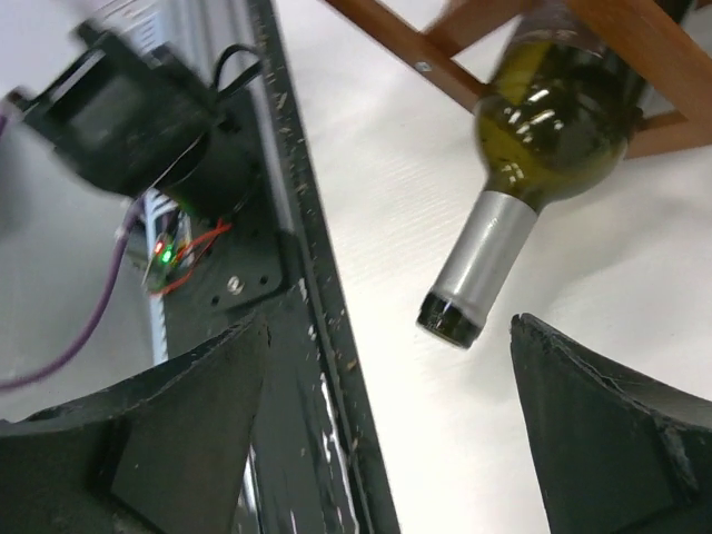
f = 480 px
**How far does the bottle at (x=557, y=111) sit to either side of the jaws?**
Right by 7.3 cm.

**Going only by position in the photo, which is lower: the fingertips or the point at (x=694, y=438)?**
The point at (x=694, y=438).

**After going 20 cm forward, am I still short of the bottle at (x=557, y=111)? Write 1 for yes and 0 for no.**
0

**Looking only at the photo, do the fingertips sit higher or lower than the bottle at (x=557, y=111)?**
Lower.

